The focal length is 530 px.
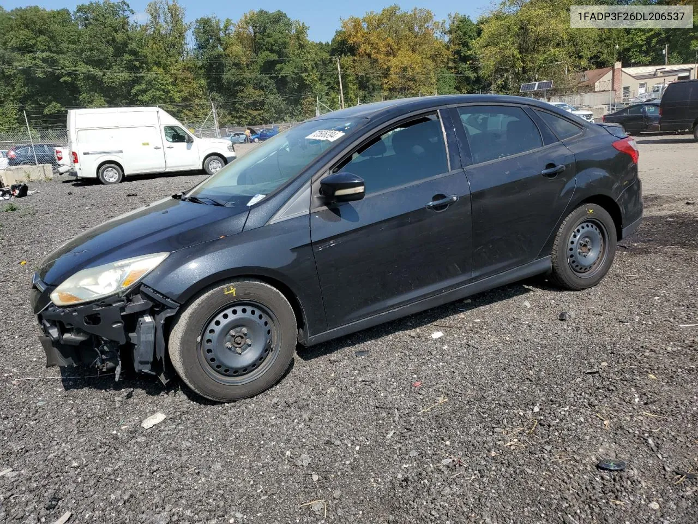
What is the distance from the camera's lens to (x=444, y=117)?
4.00 metres

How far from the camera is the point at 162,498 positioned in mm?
2502

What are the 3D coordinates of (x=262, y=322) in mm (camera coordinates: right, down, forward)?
(-534, 373, 3270)

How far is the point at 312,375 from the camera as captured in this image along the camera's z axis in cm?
358

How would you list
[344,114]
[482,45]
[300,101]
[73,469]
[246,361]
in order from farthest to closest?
[300,101], [482,45], [344,114], [246,361], [73,469]

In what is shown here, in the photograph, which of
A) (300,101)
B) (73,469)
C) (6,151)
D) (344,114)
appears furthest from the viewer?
(300,101)

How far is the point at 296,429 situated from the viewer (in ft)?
9.78

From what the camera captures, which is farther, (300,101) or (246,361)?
(300,101)

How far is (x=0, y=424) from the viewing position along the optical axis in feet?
10.5

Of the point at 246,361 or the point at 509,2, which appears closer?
the point at 246,361

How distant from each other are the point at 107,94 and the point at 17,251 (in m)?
61.8

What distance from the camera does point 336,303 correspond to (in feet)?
11.4

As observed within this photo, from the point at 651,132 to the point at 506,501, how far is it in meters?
24.7

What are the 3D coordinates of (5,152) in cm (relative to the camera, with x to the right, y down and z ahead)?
(-1600, -510, 2481)

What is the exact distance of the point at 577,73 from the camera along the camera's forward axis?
6462cm

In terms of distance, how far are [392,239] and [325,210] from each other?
502 mm

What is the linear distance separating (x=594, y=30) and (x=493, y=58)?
31.8 meters

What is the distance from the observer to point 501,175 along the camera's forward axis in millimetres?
4027

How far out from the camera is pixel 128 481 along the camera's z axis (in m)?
2.63

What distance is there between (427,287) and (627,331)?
148 cm

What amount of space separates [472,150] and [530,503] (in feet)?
8.36

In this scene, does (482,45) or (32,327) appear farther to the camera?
(482,45)

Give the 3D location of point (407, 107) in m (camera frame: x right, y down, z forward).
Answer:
(0.43, -1.14, 3.92)
